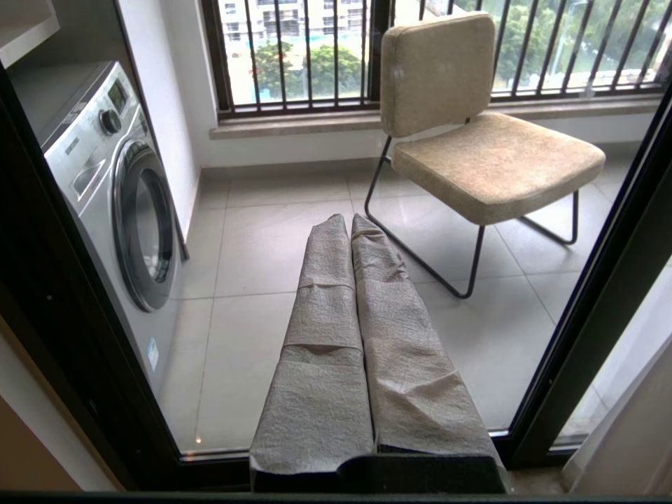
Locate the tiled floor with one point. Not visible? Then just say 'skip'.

253,237

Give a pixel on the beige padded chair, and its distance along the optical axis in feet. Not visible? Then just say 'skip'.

477,146, 5.9 ft

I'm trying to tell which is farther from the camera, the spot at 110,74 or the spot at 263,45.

The spot at 263,45.

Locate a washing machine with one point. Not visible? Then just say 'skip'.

119,196

